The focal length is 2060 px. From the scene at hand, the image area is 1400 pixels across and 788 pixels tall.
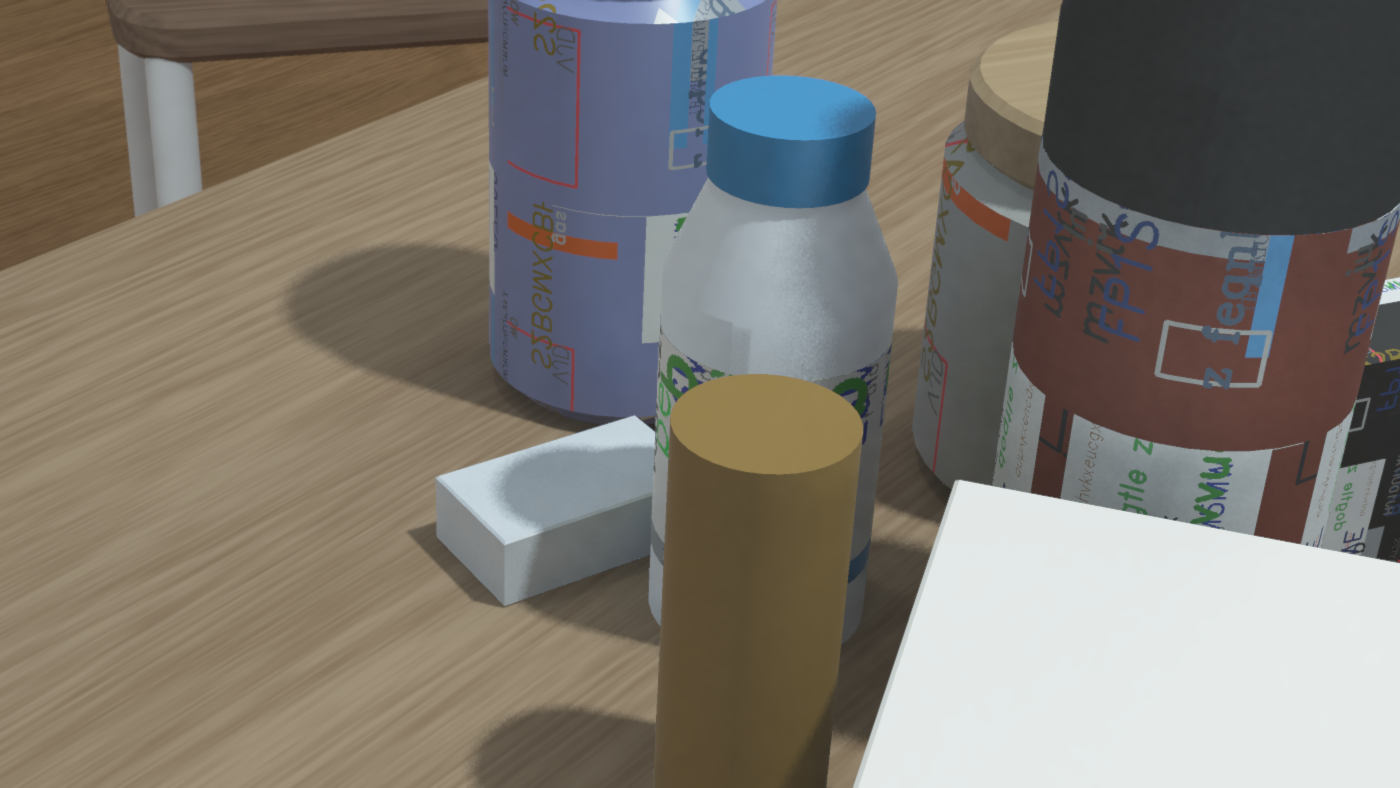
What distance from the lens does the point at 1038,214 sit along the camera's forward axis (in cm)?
34.8

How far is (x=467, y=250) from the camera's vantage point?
0.557m

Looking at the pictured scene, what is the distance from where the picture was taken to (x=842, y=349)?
0.373m

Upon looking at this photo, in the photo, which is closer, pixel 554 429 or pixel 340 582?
pixel 340 582

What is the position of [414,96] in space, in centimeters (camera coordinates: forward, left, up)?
(233.0, 32.3, 33.6)

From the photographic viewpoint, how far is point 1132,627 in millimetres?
304

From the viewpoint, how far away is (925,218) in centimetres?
58.8

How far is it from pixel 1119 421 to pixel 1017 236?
0.268 feet

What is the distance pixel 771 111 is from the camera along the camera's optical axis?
1.207 feet

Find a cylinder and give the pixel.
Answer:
(754,582)

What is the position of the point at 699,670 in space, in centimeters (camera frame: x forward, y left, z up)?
(34.3, 0.0, -4.6)

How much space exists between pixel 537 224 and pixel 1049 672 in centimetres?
19.9

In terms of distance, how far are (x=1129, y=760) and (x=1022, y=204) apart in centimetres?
16.3

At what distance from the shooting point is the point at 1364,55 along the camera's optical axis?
309mm

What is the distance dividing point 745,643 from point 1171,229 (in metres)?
0.095

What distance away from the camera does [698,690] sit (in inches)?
13.57

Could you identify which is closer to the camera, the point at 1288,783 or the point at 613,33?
the point at 1288,783

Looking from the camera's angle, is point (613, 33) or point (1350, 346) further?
point (613, 33)
